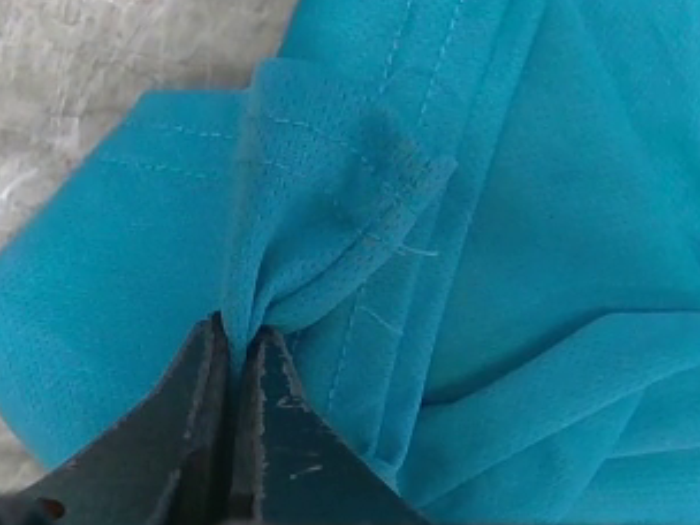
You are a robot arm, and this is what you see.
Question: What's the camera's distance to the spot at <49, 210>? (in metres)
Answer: About 0.181m

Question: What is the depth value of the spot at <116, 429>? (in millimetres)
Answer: About 97mm

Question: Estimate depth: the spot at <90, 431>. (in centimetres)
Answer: About 17.5cm

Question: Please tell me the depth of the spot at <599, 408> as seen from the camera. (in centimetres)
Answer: About 20.8cm

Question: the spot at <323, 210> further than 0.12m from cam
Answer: Yes

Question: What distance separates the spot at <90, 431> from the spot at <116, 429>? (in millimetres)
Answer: About 83mm

